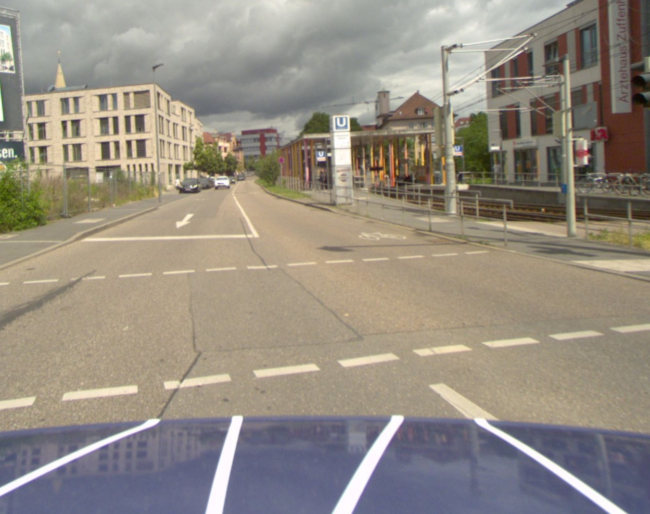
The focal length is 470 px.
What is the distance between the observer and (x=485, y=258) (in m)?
9.81

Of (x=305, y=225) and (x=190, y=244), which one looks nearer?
(x=190, y=244)

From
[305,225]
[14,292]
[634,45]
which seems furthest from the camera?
[634,45]

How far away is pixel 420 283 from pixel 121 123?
6228 centimetres

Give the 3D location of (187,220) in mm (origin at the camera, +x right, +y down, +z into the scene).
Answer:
(-5163, -1311, 16885)

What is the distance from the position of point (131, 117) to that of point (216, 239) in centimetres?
5579

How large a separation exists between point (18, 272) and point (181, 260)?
9.89ft

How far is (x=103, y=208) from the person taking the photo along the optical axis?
69.5 ft

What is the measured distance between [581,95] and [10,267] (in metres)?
36.7

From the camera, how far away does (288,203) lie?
25886mm

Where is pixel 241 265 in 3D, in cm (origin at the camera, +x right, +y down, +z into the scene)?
(-163, 15, 882)

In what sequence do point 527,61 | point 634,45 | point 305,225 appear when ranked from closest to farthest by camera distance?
1. point 305,225
2. point 634,45
3. point 527,61

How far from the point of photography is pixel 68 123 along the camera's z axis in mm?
59609

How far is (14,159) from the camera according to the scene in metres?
14.5

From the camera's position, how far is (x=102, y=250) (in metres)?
10.4

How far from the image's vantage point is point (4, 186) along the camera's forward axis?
39.2ft

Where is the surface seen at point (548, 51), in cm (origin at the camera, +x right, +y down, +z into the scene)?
(1635, -1553, 3725)

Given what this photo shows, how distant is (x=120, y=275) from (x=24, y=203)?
7.46m

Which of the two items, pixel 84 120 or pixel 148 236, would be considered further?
pixel 84 120

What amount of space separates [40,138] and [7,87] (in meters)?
56.2

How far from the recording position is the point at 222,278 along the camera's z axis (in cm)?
773

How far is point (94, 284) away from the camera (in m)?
7.19

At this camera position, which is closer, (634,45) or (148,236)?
(148,236)
